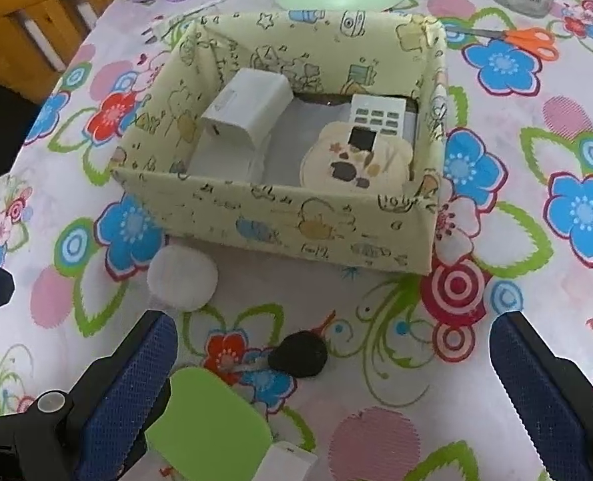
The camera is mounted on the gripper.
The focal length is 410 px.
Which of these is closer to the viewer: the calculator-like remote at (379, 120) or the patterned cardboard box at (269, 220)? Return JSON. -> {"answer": "patterned cardboard box"}
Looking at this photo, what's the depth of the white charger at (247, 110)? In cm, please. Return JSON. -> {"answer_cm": 27.2}
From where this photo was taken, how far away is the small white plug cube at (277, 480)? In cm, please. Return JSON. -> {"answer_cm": 20.6}
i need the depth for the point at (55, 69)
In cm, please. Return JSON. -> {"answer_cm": 75.0}
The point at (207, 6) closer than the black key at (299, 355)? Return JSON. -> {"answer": false}
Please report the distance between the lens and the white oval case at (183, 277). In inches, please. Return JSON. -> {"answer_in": 11.3}
